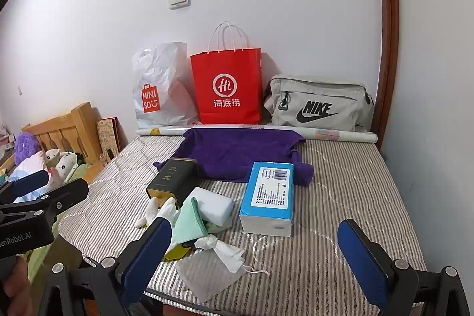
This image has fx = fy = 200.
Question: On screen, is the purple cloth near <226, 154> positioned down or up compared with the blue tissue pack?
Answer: up

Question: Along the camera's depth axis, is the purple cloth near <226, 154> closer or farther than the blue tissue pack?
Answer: farther

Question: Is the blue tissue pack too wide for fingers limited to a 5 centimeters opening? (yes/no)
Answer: Yes.

